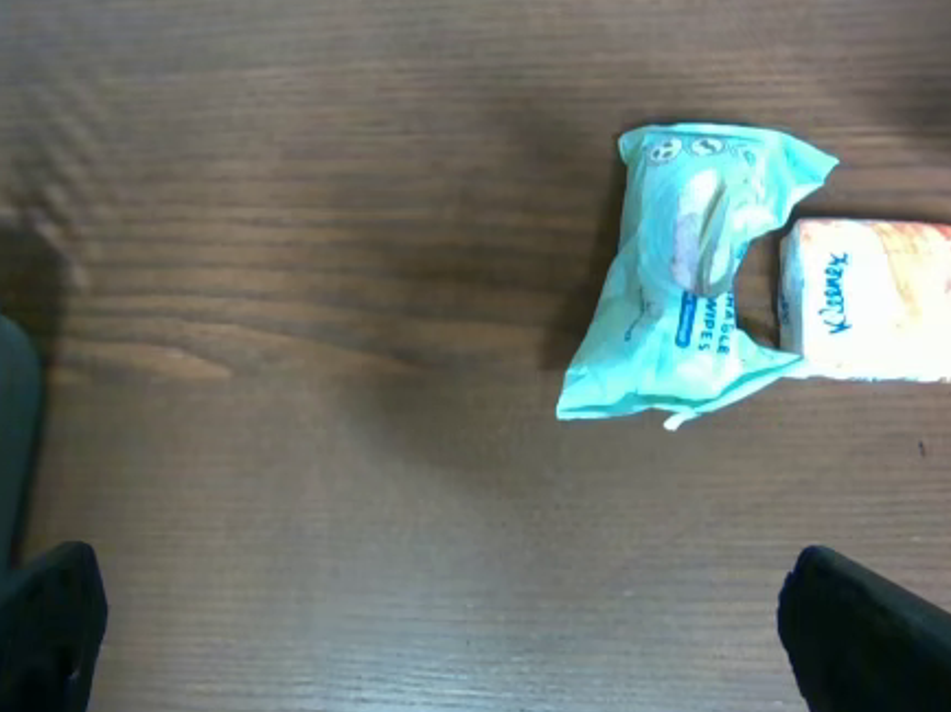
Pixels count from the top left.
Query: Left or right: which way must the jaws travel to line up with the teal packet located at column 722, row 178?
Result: right
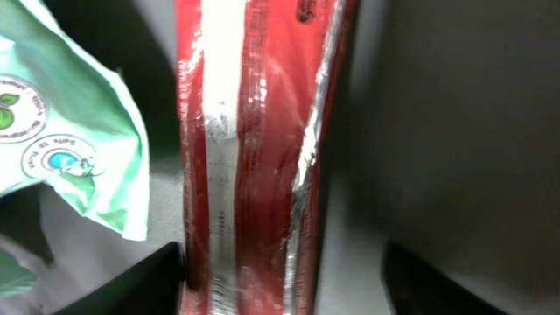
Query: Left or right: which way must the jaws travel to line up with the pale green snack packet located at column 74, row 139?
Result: left
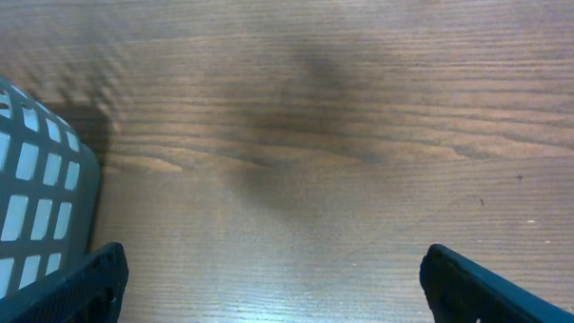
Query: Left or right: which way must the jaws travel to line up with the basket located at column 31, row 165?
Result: left
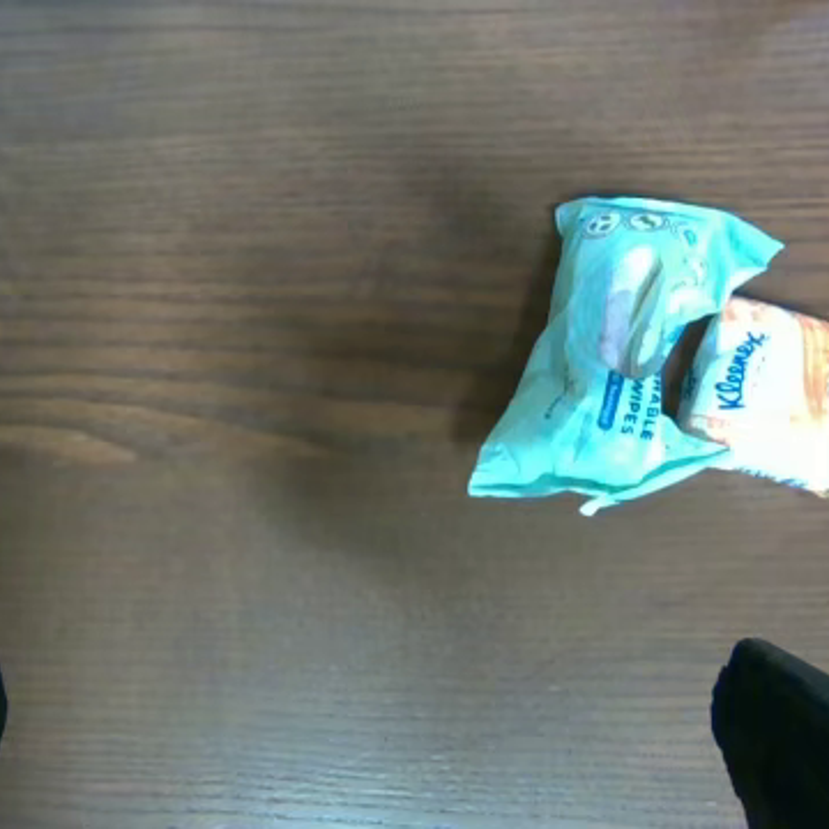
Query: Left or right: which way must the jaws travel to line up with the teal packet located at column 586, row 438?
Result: right
